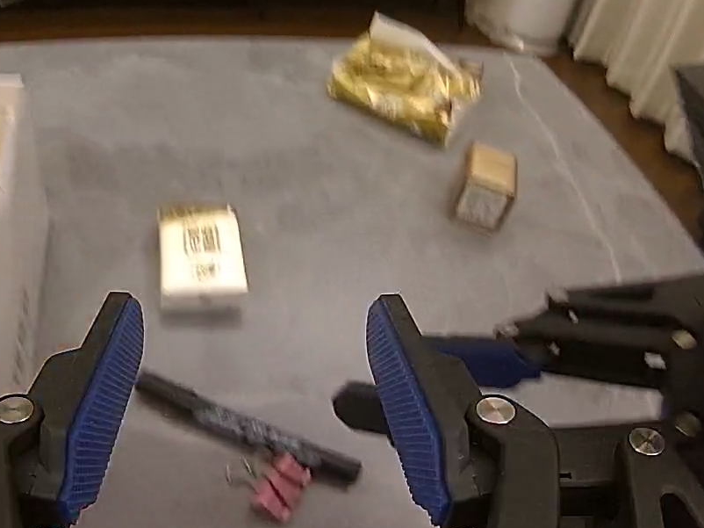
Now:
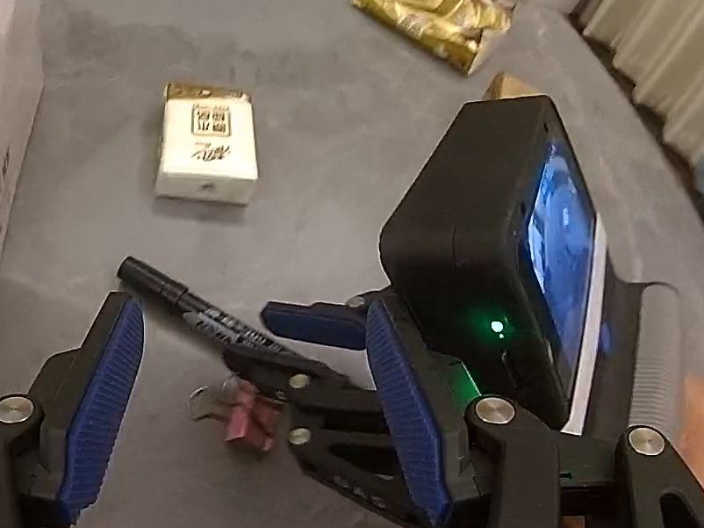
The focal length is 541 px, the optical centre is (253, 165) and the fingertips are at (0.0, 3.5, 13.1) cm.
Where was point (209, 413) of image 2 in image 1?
[224, 493]
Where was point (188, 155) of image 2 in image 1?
[184, 274]
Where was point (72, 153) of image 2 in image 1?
[83, 279]
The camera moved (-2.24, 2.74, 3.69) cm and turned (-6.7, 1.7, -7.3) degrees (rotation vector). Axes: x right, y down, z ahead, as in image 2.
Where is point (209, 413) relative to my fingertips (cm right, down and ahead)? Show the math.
Match in image 1: (224, 493)
Lens distortion: too large to triangulate
Depth by eye ≈ 22.6 cm
Right of the camera ≈ -2.0 cm
Down from the camera ≈ 11.2 cm
Offset = (right, down, depth) − fingertips = (-2.0, 11.2, 22.6) − (0.0, 3.5, 13.1) = (-2.0, 7.7, 9.5) cm
Would closing now pinch that exact spot? no
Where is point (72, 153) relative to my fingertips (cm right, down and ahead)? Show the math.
Match in image 1: (83, 279)
Lens distortion: too large to triangulate
Depth by eye ≈ 30.9 cm
Right of the camera ≈ -10.7 cm
Down from the camera ≈ -0.7 cm
Offset = (right, down, depth) − fingertips = (-10.7, -0.7, 30.9) − (0.0, 3.5, 13.1) = (-10.7, -4.2, 17.8) cm
Would closing now pinch that exact spot? no
